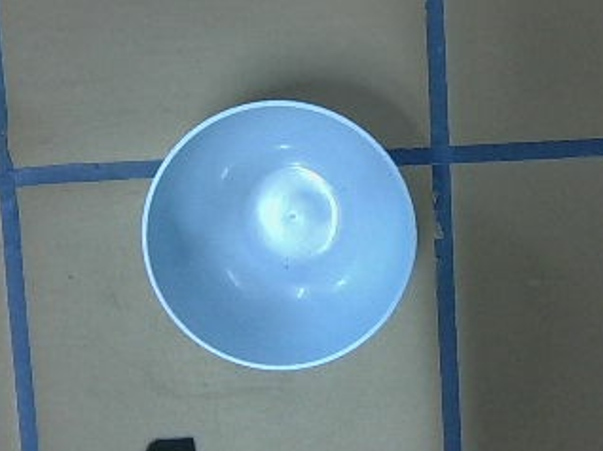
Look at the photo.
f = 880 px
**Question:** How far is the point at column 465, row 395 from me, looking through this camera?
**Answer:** Close to 0.501 m.

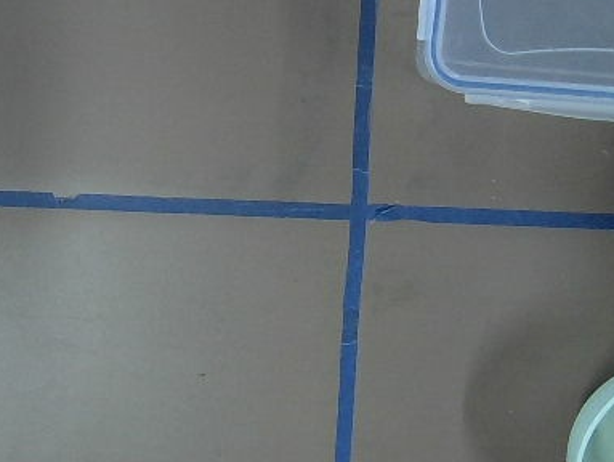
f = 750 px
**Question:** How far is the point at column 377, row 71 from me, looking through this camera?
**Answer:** Close to 0.455 m.

